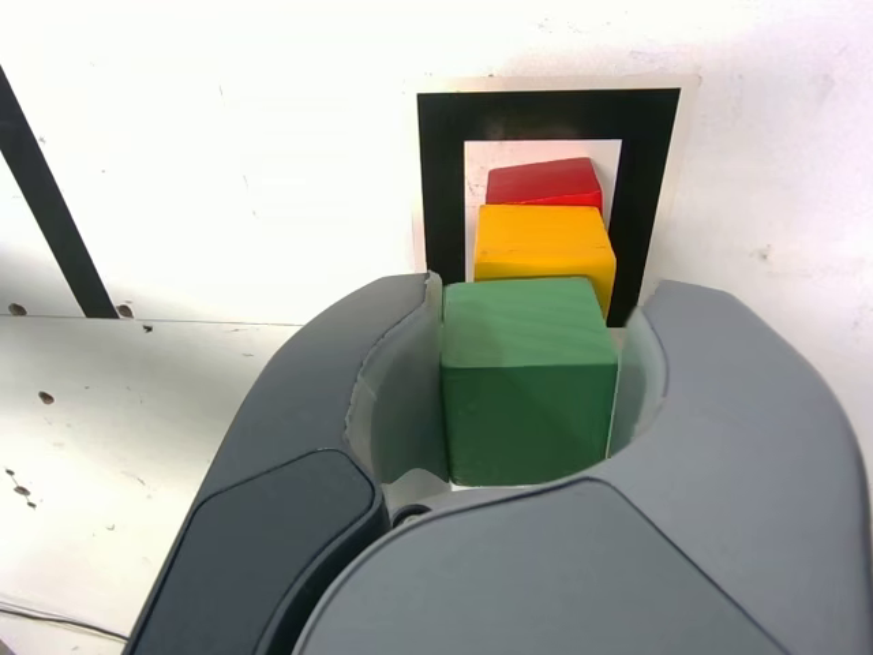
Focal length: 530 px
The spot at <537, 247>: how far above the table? 7.2 centimetres.
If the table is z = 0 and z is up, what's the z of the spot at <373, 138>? 0.0 centimetres.
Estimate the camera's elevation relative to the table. 21.8 centimetres.
